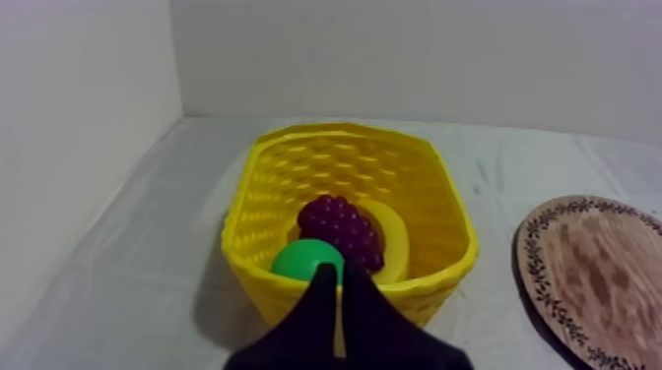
Which is nearer in depth, pixel (65,281) or pixel (121,329)? pixel (121,329)
